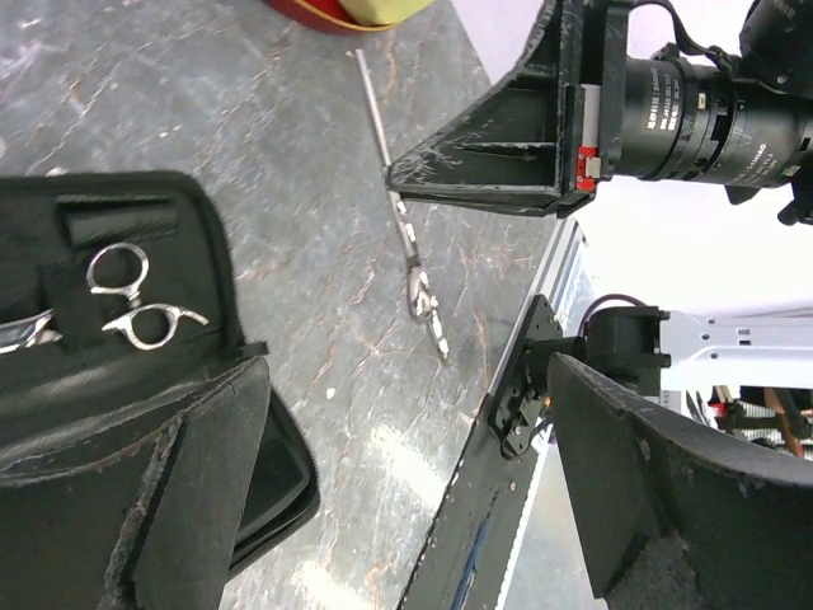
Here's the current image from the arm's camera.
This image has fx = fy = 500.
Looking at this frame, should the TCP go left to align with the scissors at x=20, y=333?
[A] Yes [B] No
A

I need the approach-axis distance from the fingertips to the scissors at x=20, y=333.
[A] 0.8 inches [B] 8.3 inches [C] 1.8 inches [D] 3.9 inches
C

